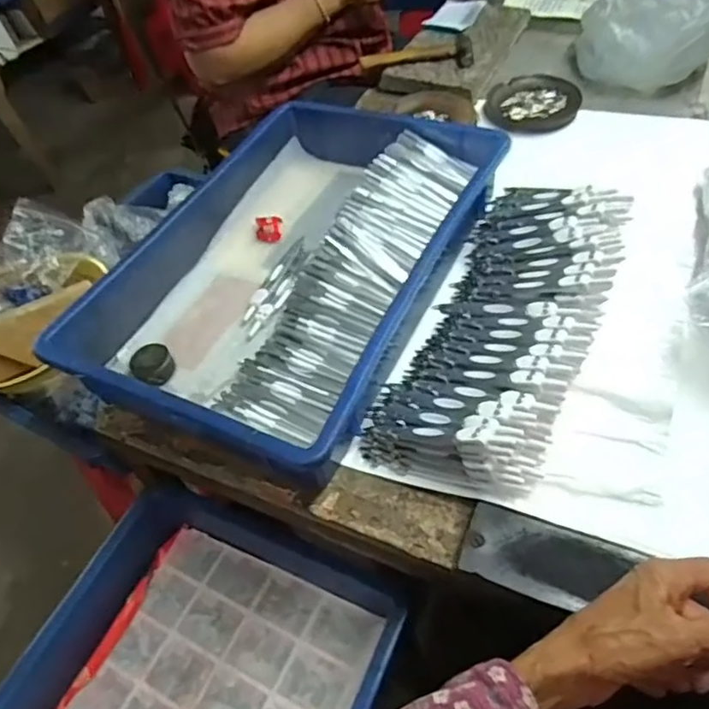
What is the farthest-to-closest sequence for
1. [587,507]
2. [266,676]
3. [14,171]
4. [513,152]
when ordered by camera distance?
[14,171] → [513,152] → [266,676] → [587,507]

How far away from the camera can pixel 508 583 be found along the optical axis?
40.4 cm

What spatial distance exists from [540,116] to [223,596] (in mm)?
703

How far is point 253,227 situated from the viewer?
699mm

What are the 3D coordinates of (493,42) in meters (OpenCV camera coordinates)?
(0.209, -0.468, 0.904)

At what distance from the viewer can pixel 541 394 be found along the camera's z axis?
1.474 feet

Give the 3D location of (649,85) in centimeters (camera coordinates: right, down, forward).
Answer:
(40.2, -36.7, 81.7)

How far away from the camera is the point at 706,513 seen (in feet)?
1.36

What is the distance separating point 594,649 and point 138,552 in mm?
562

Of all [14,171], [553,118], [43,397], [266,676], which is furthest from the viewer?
[14,171]

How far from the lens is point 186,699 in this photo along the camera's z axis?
1.829 ft

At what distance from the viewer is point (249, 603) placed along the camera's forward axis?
0.60 meters

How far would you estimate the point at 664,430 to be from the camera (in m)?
0.47

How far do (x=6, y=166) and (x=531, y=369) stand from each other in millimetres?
2263

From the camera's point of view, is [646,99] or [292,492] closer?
[292,492]

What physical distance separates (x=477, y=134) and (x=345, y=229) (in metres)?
0.20

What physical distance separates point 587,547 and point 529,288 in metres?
0.22

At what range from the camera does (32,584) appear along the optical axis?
47.69 inches

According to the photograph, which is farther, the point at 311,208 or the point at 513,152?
the point at 513,152

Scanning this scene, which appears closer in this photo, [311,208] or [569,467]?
[569,467]

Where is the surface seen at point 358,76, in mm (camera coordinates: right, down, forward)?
(8, -500, 1089)

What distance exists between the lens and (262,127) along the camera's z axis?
0.73 metres

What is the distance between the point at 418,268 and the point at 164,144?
6.596ft
